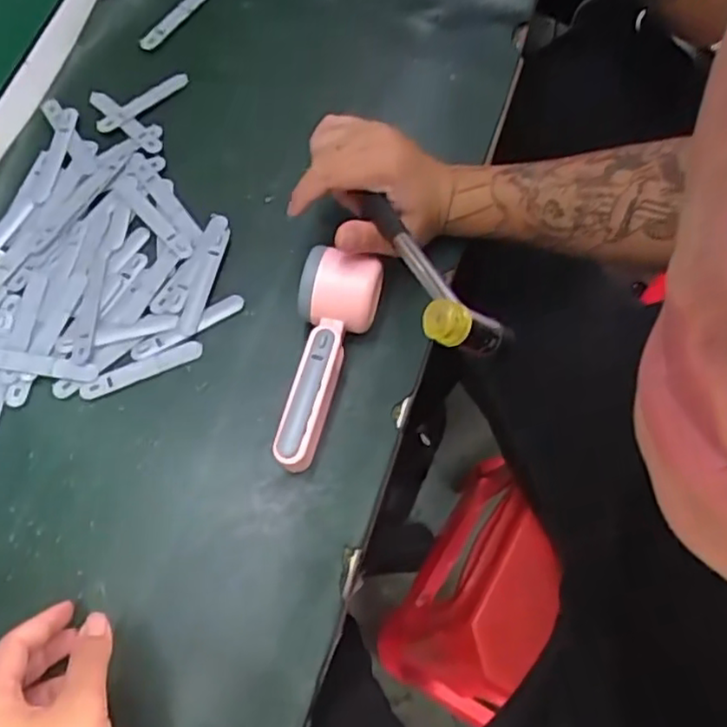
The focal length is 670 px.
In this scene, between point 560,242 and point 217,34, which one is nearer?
point 560,242

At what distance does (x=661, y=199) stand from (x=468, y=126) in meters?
0.24

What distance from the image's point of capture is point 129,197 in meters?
0.57

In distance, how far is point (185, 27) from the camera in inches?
25.81

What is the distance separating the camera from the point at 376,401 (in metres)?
0.51

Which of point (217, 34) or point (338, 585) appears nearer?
point (338, 585)

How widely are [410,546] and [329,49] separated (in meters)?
0.83

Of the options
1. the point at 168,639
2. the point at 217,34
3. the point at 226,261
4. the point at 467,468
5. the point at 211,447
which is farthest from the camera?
the point at 467,468

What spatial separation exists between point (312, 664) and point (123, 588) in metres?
0.14

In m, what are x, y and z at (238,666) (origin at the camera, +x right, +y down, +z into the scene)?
(-0.084, 0.202, 0.449)

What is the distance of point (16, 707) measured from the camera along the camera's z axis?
1.181ft

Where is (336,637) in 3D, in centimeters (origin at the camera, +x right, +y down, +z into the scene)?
(-1.9, 18.7, 45.9)

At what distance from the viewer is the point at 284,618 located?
18.04 inches

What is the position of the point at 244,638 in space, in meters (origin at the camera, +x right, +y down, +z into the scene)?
(-0.081, 0.186, 0.457)

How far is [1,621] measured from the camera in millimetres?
460

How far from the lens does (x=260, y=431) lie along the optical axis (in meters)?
0.50

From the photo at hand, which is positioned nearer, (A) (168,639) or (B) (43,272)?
(A) (168,639)

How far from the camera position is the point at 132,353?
1.717 ft

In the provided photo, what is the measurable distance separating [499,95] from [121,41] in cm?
36.6

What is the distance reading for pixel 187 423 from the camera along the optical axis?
1.668 ft

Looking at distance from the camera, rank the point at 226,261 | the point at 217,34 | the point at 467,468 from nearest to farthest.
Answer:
1. the point at 226,261
2. the point at 217,34
3. the point at 467,468

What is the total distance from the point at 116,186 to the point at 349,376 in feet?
0.86

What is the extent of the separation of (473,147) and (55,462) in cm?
48.7
